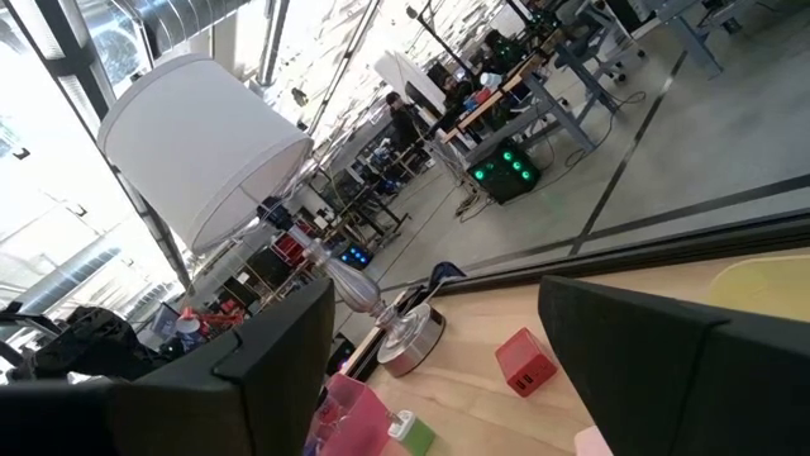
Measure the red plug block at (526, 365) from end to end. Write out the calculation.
True span ~ 5.6 cm
Edges: (506, 341), (541, 384)
Span in pixels = sqrt((541 - 506)**2 + (384 - 341)**2) = 55 px
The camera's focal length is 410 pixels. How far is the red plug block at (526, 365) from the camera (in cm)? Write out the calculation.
Depth = focal length * true span / span in pixels = 410 * 5.6 / 55 = 41.7 cm
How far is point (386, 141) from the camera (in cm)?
506.7
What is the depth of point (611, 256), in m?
0.429
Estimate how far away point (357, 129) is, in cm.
492.0
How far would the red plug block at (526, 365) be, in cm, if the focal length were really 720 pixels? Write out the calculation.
Depth = focal length * true span / span in pixels = 720 * 5.6 / 55 = 73.3 cm
